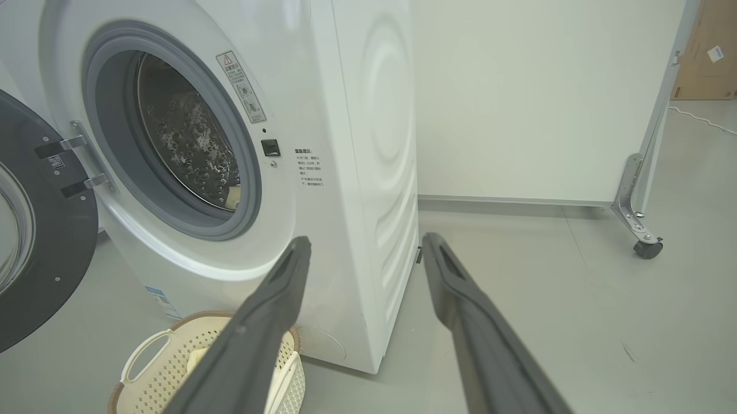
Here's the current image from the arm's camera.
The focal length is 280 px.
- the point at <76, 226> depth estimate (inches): 19.3
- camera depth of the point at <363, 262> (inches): 17.2
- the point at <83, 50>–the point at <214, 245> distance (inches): 14.0
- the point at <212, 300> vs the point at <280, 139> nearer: point at <280, 139>
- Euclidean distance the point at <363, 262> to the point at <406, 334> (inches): 12.3
